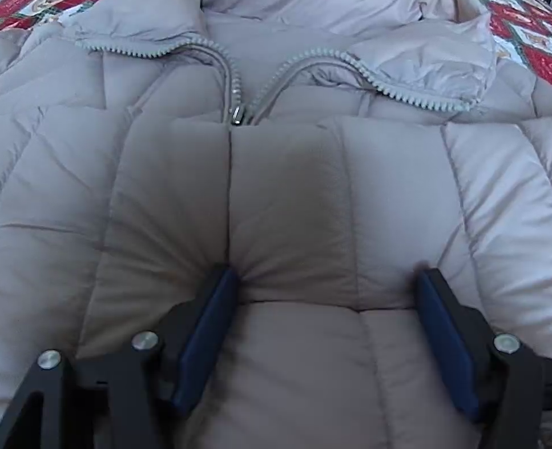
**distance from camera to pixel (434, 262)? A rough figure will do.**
Roughly 0.11 m.

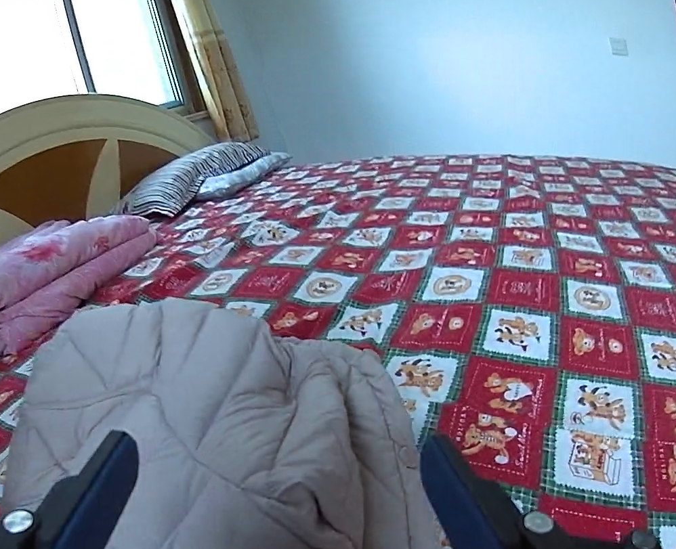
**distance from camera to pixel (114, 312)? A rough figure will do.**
Roughly 0.30 m.

